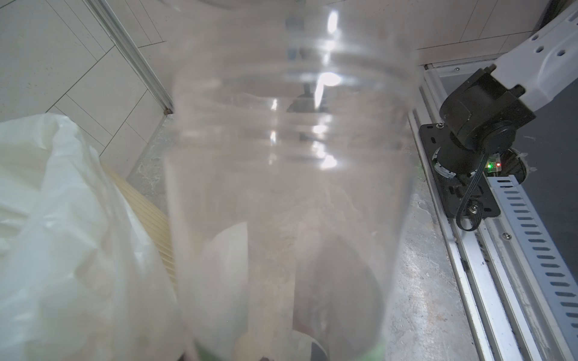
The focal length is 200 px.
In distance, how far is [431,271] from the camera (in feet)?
1.003

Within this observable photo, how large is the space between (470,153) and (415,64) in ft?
1.100

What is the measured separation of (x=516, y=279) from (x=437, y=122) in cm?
30.0

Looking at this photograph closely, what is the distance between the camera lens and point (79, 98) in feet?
1.553

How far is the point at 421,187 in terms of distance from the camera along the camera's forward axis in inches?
14.85

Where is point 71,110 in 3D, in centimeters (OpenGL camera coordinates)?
(-47.4, 16.9, -45.7)

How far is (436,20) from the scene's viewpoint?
464mm

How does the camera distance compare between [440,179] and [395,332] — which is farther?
[440,179]

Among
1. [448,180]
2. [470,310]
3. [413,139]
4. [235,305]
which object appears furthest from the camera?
[413,139]

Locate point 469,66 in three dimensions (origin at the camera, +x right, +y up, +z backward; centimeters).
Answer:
(47.2, 28.9, -50.4)

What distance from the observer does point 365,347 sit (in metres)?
0.262

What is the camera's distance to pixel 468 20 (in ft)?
1.504

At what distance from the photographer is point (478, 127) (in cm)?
27.6

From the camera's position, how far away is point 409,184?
0.382 metres

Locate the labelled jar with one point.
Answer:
(287, 188)

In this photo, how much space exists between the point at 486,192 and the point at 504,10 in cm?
40.4

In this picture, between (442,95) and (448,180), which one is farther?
(442,95)

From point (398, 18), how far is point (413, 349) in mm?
611
